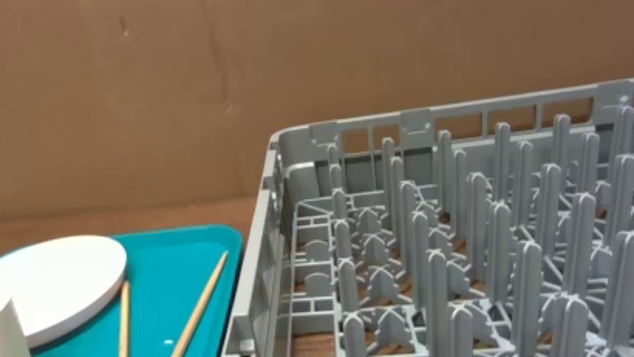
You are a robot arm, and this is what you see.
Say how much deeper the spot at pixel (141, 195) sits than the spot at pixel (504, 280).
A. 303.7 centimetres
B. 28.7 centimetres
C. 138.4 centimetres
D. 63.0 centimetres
B.
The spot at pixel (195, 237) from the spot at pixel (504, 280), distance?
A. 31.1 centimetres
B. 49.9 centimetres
A.
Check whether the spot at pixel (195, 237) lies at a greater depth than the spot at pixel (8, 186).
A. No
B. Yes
A.
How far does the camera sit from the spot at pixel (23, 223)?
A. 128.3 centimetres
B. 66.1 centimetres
B.
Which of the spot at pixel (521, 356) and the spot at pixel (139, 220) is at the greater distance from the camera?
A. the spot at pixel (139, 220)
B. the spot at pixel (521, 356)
A.
